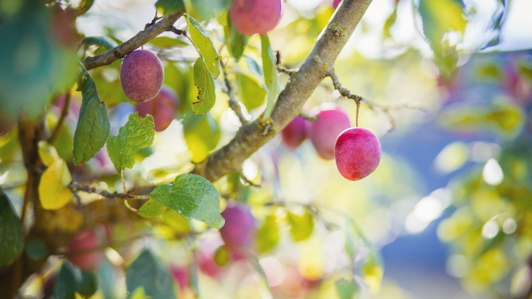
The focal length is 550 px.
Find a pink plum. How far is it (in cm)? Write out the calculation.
Location: (327, 128)
Edge pixels: (320, 155), (333, 103)
Span in the image = √((333 − 320)² + (155 − 103)²) = 54 px
Real span ≈ 4.8 cm
Distance from the camera = focal length × real span ÷ span in the image = 550 × 4.8 ÷ 54 = 48.9 cm
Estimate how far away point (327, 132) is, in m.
0.486
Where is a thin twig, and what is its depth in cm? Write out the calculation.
Location: (102, 191)
Edge pixels: (67, 186), (148, 198)
Span in the image = √((148 − 67)² + (198 − 186)²) = 82 px
Real span ≈ 6.0 cm
Distance from the camera = focal length × real span ÷ span in the image = 550 × 6.0 ÷ 82 = 40.2 cm
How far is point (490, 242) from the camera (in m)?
0.670
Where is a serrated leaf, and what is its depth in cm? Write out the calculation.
Location: (89, 122)
Edge pixels: (82, 64), (86, 162)
Span in the image = √((86 − 82)² + (162 − 64)²) = 98 px
Real span ≈ 6.0 cm
Distance from the camera = focal length × real span ÷ span in the image = 550 × 6.0 ÷ 98 = 33.7 cm
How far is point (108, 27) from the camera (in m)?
0.490
